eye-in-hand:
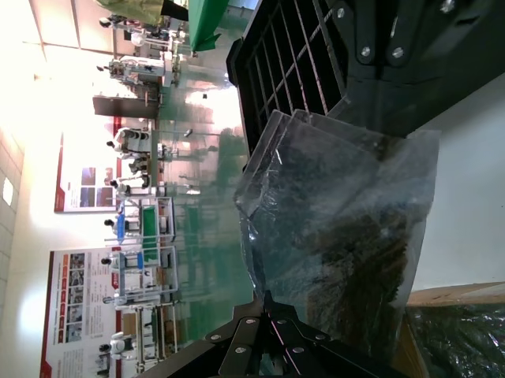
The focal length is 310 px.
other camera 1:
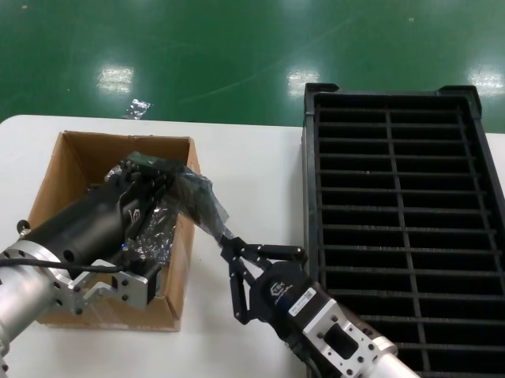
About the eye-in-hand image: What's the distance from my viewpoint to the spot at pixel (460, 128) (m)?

0.37

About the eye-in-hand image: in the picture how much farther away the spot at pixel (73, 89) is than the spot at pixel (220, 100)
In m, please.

3.02

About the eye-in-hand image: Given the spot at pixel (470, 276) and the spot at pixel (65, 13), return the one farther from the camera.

spot at pixel (65, 13)

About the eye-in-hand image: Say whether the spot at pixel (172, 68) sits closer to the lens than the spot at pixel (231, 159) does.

No

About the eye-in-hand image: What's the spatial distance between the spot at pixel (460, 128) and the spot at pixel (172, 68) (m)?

5.95

